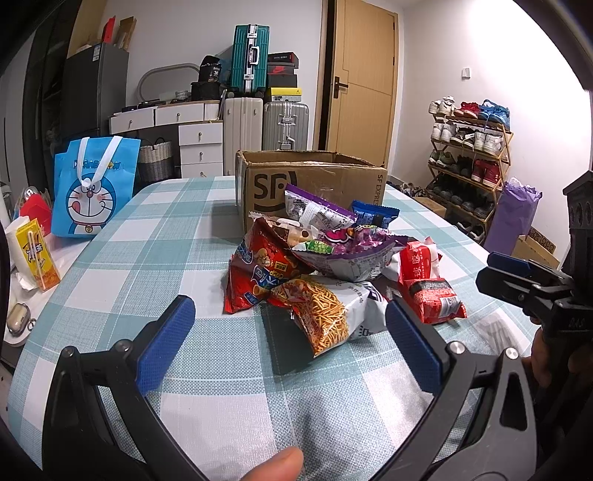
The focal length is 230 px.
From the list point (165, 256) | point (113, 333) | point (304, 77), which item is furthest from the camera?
point (304, 77)

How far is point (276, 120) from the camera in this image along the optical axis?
2133mm

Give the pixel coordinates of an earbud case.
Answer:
(19,322)

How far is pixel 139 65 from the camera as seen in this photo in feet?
5.173

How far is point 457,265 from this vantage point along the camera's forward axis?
0.318 m

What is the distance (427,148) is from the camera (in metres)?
2.525

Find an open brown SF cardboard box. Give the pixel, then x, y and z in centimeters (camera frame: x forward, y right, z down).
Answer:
(315,181), at (36.7, 4.2, -8.3)

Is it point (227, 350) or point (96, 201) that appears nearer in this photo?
point (227, 350)

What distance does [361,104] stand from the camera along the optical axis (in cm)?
270.9

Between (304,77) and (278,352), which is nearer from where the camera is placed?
(278,352)

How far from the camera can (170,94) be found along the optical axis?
1.848 m

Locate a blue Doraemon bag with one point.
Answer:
[92,185]

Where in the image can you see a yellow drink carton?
(36,256)

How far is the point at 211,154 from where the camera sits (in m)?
2.148

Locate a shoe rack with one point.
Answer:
(464,150)

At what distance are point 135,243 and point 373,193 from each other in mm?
459

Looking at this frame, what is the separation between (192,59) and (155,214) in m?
2.338

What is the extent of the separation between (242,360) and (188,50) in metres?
2.763

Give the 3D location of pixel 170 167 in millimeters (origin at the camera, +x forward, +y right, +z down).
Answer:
(2169, -1295, -705)

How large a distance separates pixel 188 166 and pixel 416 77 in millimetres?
3319

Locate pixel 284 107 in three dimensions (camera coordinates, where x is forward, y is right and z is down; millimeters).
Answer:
(2074, -54, -1272)

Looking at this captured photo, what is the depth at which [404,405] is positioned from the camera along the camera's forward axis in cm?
13.3

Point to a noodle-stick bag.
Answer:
[326,315]
